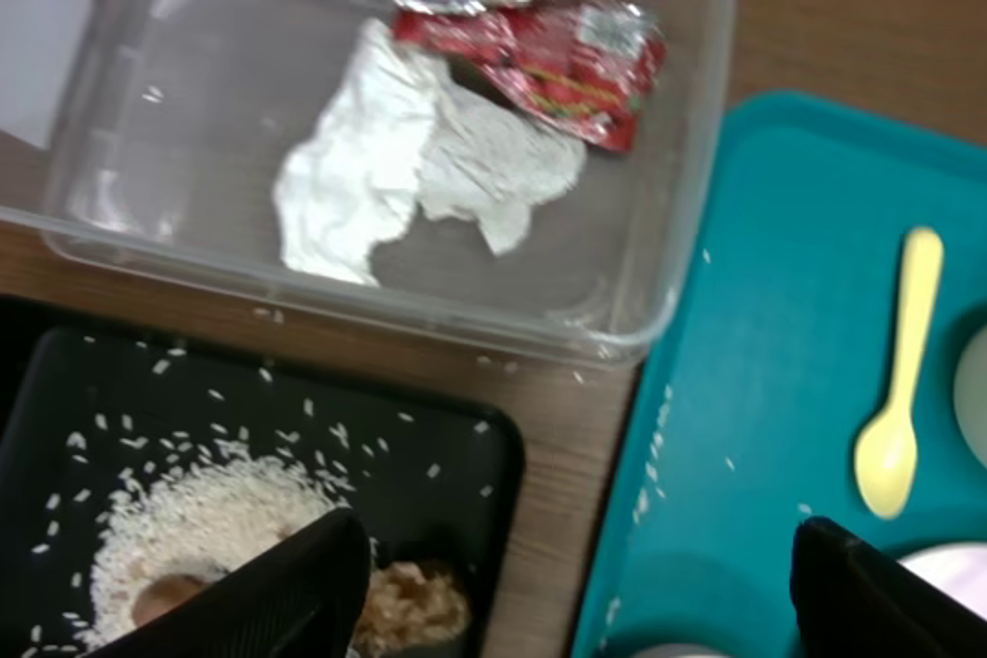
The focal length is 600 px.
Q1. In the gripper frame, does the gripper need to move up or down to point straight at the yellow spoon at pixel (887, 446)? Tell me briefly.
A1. Go down.

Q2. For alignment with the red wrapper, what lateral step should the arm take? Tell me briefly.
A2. Roughly 0.6 centimeters to the left for the red wrapper.

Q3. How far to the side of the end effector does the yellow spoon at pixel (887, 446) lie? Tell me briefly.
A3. 16.3 centimeters to the right, more or less.

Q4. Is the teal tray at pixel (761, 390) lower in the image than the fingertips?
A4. No.

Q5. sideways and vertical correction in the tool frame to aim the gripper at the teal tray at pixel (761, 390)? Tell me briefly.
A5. Go 9.8 centimeters to the right and 10.0 centimeters down.

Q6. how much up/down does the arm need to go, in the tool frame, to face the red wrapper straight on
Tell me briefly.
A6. Shift 6.5 centimeters up to line up.

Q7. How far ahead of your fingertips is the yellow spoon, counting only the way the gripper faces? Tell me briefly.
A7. Something like 18.5 centimeters.

